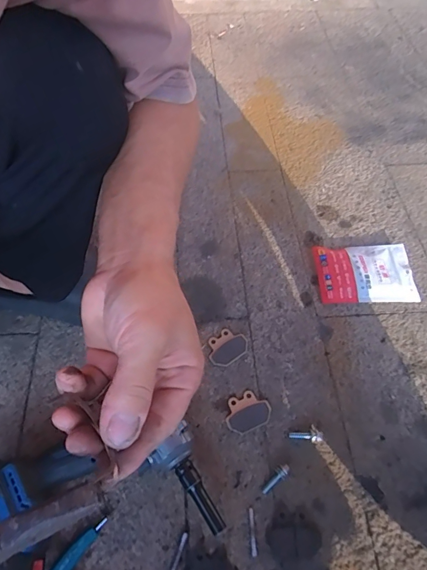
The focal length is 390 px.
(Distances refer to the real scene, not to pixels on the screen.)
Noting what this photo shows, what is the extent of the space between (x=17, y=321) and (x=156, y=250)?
0.393 metres

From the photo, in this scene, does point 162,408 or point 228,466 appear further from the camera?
point 228,466

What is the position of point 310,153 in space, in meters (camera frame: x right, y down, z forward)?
(0.183, -0.249, 0.729)

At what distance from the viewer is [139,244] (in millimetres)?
249

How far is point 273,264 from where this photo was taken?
2.015 ft

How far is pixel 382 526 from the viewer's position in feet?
1.488

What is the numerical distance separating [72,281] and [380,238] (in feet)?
1.575

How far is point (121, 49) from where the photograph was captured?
0.245m

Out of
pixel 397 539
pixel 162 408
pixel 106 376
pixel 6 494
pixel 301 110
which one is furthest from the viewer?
pixel 301 110

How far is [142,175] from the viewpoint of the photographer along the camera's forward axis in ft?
0.932

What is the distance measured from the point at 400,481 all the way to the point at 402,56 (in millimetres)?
870

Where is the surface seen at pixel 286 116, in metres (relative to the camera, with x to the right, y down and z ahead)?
(0.149, -0.344, 0.780)

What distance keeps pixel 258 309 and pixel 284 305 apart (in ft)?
0.134

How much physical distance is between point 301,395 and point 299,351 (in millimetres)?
59

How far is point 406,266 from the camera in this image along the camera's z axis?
1.997 ft

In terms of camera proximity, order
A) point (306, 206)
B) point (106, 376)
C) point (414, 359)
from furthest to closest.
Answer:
point (306, 206) > point (414, 359) > point (106, 376)

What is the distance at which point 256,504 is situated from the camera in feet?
1.501

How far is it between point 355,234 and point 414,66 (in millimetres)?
511

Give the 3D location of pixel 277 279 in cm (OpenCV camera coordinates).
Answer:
(9.6, -1.0, 60.1)

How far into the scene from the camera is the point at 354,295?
1.929 feet

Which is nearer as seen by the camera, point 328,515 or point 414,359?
point 328,515

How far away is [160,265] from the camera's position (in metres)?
0.246

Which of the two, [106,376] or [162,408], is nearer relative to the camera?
[162,408]
